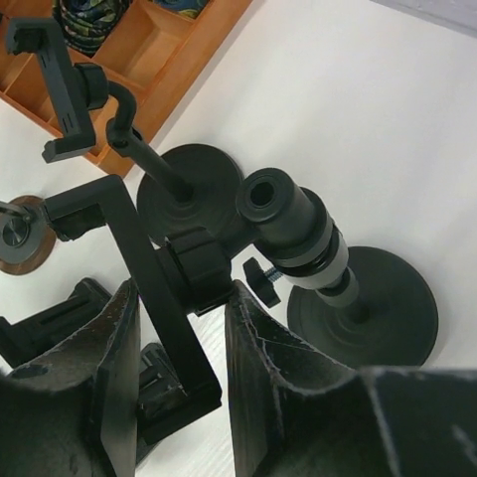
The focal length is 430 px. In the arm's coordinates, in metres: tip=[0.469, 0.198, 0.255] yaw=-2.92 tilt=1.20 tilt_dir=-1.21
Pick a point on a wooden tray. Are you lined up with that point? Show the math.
Wooden tray: pixel (156, 52)
Spot straight below the gripper: (186, 288)
Error right in the picture ≈ -0.119 m
Error up in the picture ≈ 0.317 m
Picture right, in the arm's axes = (cos(yaw), sin(yaw)) = (cos(-2.92), sin(-2.92)) = (-0.976, -0.220)
Picture up, in the arm's axes = (-sin(yaw), cos(yaw)) = (0.220, -0.976)
Move = error right · picture right + error up · picture up = -0.119 · (-0.976, -0.220) + 0.317 · (0.220, -0.976) = (0.186, -0.283) m
New position = tip + move = (0.469, 0.198) + (0.186, -0.283) = (0.655, -0.085) m
Length of the move = √(0.186² + (-0.283)²) = 0.339 m
Lined up (within 0.02 m)? 0.339 ≥ 0.02, so no
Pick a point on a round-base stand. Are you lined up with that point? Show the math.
Round-base stand: pixel (390, 340)
Spot straight below the gripper: (186, 288)
Error right in the picture ≈ 0.086 m
Error up in the picture ≈ -0.006 m
Picture right, in the arm's axes = (cos(yaw), sin(yaw)) = (cos(-2.92), sin(-2.92)) = (-0.976, -0.220)
Picture up, in the arm's axes = (-sin(yaw), cos(yaw)) = (0.220, -0.976)
Move = error right · picture right + error up · picture up = 0.086 · (-0.976, -0.220) + (-0.006) · (0.220, -0.976) = (-0.085, -0.013) m
New position = tip + move = (0.469, 0.198) + (-0.085, -0.013) = (0.384, 0.185) m
Length of the move = √((-0.085)² + (-0.013)²) = 0.086 m
Lined up (within 0.02 m)? 0.086 ≥ 0.02, so no
